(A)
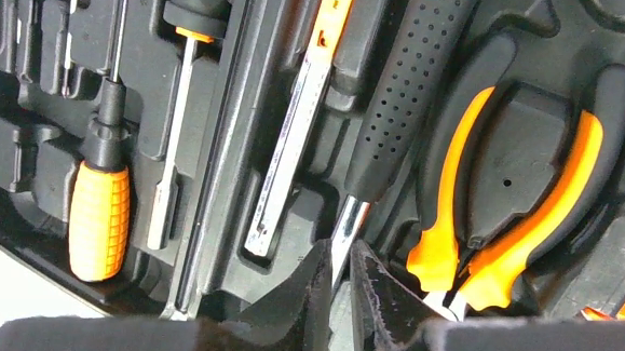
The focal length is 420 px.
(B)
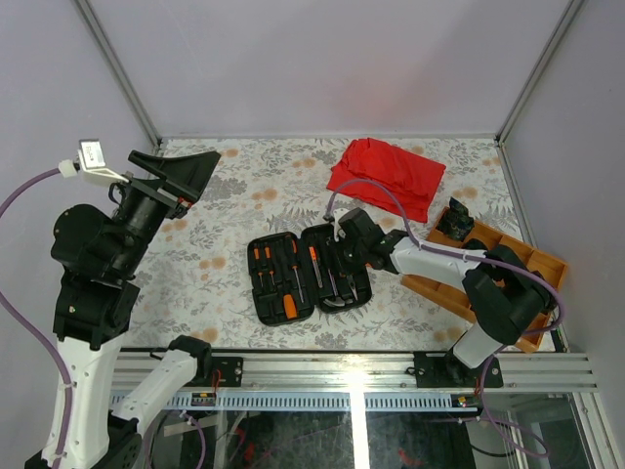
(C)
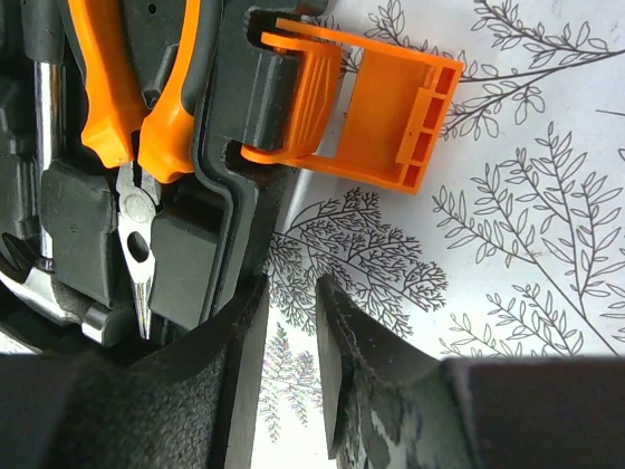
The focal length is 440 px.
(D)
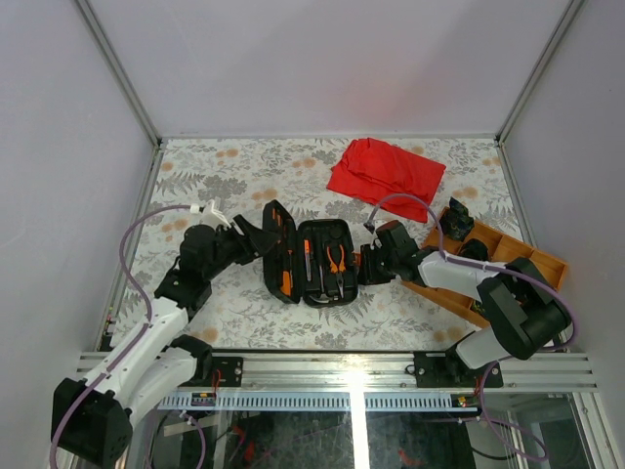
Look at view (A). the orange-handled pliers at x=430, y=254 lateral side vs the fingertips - Right.
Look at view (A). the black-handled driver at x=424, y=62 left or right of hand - Right.
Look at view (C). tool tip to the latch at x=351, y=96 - 0.064 meters.
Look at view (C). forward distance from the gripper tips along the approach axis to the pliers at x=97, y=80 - 0.034 meters.
